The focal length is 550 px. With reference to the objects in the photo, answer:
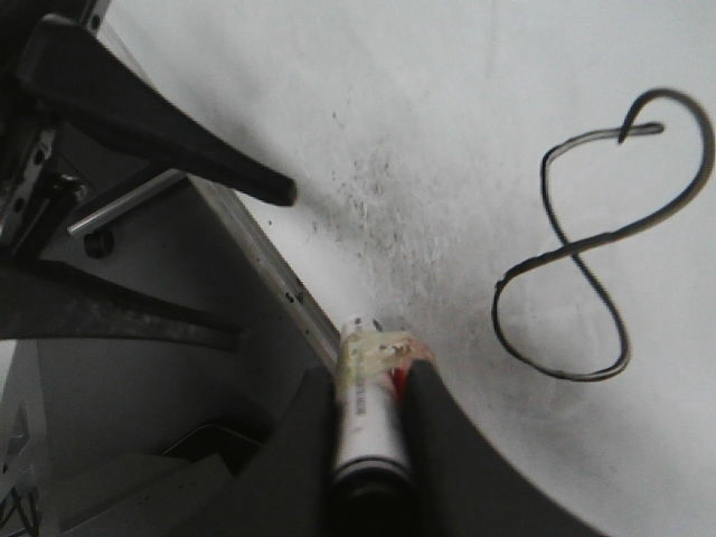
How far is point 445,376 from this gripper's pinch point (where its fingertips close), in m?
0.127

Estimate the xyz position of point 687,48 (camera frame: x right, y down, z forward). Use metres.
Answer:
(0.095, -0.061, 0.161)

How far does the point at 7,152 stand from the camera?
0.152 meters

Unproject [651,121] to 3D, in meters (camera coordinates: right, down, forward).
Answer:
(0.089, -0.042, 0.170)

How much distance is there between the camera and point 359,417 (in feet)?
0.303

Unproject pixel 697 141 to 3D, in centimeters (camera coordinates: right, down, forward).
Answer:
(9.9, -3.4, 16.4)

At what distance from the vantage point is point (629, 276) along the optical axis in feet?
0.599

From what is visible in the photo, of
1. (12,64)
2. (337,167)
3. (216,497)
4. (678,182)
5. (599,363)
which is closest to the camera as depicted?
(216,497)

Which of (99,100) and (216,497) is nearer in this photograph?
(216,497)

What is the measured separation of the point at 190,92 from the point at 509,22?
0.198 m

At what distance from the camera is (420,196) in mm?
229

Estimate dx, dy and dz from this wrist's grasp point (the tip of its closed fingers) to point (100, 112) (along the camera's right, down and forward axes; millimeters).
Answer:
(-68, -69, 25)

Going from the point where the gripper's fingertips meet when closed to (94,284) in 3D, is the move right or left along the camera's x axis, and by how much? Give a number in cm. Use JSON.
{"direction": "left", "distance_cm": 7.0}

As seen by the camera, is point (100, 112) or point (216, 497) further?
point (100, 112)

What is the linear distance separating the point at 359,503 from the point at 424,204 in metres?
0.161

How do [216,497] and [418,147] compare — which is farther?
[418,147]

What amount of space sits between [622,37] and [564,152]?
38mm

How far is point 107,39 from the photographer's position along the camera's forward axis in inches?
14.33

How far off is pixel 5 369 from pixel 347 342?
35.4 centimetres

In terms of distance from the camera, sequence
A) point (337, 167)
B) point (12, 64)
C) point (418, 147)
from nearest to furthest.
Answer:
1. point (12, 64)
2. point (418, 147)
3. point (337, 167)

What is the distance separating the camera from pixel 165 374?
1251 mm

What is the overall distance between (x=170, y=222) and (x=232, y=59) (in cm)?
111.8

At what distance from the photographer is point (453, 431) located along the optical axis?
8.4 cm

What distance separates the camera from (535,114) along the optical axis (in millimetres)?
192

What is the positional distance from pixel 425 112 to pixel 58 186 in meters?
0.135

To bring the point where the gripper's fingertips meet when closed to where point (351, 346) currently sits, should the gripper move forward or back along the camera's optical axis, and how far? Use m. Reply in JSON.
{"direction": "forward", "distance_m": 0.023}

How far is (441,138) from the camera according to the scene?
218 millimetres
